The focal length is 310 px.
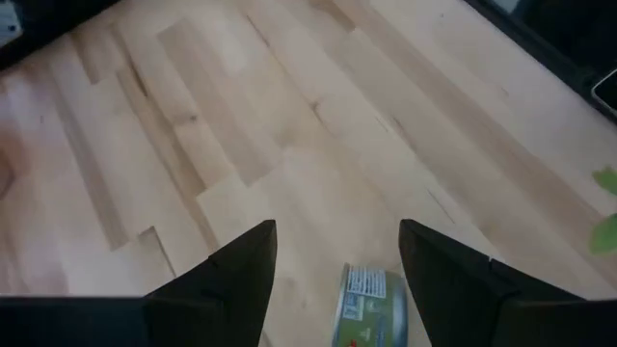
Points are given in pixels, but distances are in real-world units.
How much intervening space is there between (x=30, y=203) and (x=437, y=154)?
0.392m

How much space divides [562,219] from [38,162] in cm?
48.7

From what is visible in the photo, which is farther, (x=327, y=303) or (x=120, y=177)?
(x=120, y=177)

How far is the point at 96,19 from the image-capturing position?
15.09 inches

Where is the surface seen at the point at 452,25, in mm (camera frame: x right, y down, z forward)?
(139, -149, 305)

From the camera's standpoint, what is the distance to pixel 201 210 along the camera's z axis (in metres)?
0.279

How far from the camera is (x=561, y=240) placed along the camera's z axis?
0.752ft

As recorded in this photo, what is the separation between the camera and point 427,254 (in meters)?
0.085

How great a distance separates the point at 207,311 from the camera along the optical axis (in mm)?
51

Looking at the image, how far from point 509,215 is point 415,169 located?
0.078m

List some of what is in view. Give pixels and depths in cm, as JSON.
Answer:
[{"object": "labelled can", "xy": [371, 307], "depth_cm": 20.7}]

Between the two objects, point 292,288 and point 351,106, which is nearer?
point 292,288

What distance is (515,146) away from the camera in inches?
10.10

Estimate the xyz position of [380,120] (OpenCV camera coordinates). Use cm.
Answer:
(6.2, -5.1, 28.3)

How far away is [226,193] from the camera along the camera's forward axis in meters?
0.282

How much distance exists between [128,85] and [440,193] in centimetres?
33.7

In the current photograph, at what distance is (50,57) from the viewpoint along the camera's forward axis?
0.373 m

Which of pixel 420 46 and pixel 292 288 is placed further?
pixel 420 46
